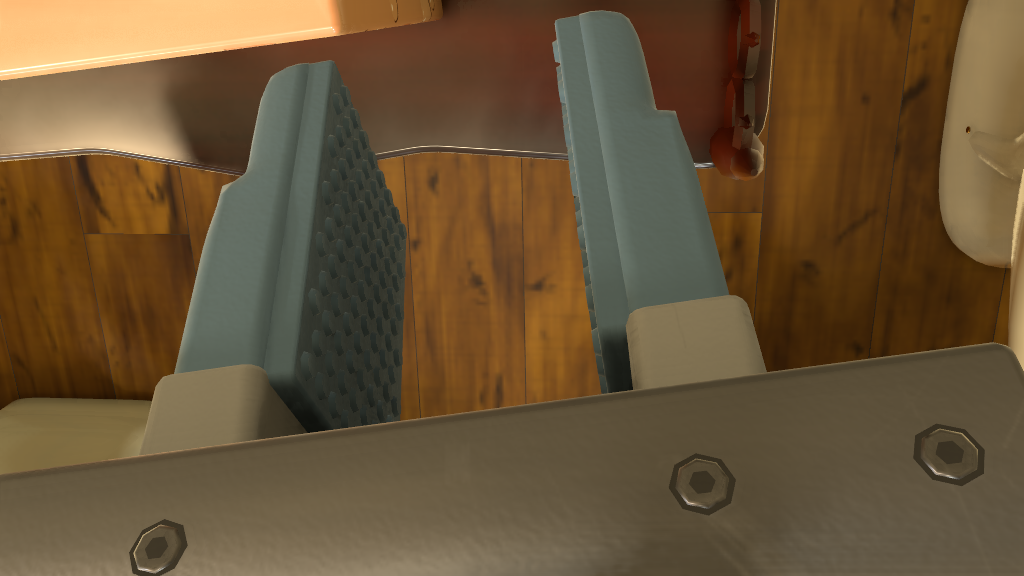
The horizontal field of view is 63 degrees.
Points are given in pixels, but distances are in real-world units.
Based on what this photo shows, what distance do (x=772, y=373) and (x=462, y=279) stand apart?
1.032 metres

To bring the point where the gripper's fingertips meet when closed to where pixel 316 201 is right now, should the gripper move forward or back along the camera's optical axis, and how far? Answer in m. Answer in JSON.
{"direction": "back", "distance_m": 0.030}

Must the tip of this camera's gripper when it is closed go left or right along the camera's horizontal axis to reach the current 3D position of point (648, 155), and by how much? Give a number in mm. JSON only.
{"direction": "right", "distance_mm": 21}

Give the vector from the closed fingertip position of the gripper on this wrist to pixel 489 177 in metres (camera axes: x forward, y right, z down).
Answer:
(0.919, -0.022, -0.115)

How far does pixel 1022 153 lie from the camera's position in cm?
81.9

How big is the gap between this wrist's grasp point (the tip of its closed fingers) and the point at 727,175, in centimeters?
15.4

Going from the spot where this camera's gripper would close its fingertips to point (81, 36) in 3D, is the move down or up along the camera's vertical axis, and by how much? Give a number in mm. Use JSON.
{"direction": "up", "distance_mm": 27}

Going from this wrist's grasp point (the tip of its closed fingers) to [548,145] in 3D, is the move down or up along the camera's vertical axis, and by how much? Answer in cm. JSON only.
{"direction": "up", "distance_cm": 2.5}

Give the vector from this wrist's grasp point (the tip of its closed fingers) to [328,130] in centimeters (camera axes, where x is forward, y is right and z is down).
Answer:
(-2.1, -1.7, 0.3)

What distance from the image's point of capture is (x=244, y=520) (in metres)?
0.067

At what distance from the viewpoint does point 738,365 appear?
0.074 m

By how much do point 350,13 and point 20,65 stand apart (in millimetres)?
68

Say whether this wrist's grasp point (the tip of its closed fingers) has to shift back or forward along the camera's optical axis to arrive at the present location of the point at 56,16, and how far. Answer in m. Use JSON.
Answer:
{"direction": "forward", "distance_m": 0.037}

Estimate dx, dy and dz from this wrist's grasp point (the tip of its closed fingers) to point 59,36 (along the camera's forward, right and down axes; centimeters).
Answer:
(3.9, -8.4, -2.7)

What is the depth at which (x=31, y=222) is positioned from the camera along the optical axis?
1127 mm

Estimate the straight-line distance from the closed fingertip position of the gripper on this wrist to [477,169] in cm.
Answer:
92.6

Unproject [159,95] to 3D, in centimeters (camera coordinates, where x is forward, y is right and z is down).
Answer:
(29.1, -12.2, -6.7)

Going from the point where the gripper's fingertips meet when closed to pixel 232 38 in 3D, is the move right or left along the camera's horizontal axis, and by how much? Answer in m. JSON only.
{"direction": "left", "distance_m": 0.049}

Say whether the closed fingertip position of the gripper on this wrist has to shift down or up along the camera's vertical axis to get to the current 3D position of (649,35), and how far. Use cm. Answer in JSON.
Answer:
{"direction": "up", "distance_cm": 5.8}
